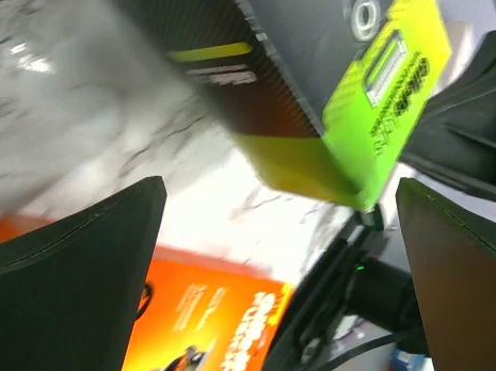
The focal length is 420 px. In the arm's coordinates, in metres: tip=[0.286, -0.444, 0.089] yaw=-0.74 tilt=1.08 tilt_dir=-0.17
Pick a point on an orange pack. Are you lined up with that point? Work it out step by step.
Orange pack: at (210, 311)
Spot straight below the gripper: (148, 146)
Gap right in the picture: about 0.007 m
Gap up in the picture: about -0.090 m
Picture right, in the arm's axes = (cos(yaw), sin(yaw)) = (cos(-0.74), sin(-0.74)) = (0.738, -0.674)
Picture up, in the arm's axes = (-sin(yaw), cos(yaw)) = (0.674, 0.738)
Move = gap right * picture right + gap up * picture up = 0.007 * (0.738, -0.674) + (-0.090) * (0.674, 0.738) = (-0.055, -0.071) m
Goal = tip + move = (0.286, -0.444) + (-0.055, -0.071) = (0.231, -0.515) m
Length of the move = sqrt((-0.055)^2 + (-0.071)^2) = 0.090 m
Lined up (within 0.02 m)? 0.090 >= 0.02, so no
